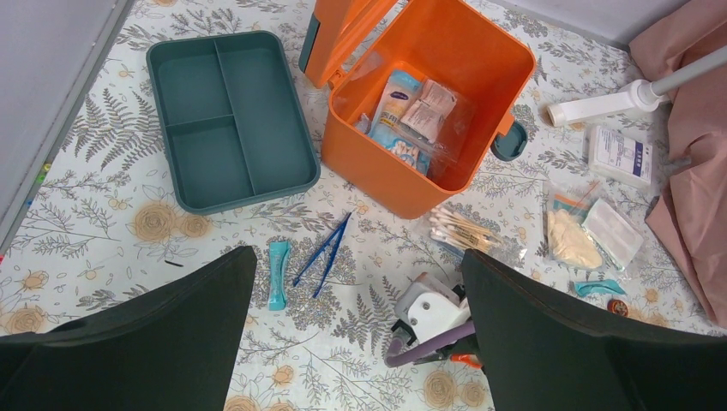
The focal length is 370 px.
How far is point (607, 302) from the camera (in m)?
0.490
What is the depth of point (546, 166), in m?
0.530
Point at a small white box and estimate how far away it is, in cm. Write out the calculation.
Location: (618, 154)
Opposite edges: (587, 146), (652, 169)
Size in the image = sqrt((652 - 587)^2 + (169 - 146)^2) = 69 px
Actual size ≈ 10.2 cm
Distance from the camera = focal length * actual size / size in the image = 370 * 10.2 / 69 = 54.7 cm
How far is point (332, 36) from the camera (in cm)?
25.7
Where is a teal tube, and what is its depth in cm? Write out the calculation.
Location: (279, 274)
Opposite edges: (278, 310), (280, 242)
Size in the image = sqrt((280 - 278)^2 + (310 - 242)^2) = 68 px
Actual size ≈ 7.5 cm
Distance from the camera = focal length * actual size / size in the image = 370 * 7.5 / 68 = 40.8 cm
